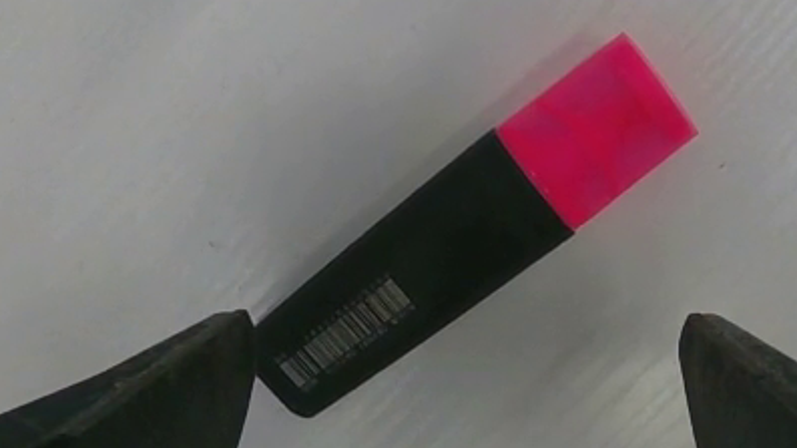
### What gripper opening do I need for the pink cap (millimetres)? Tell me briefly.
Looks like 33 millimetres.

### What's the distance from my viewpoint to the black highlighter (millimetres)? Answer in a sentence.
I'd estimate 162 millimetres.

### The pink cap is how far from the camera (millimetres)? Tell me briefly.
Depth: 154 millimetres.

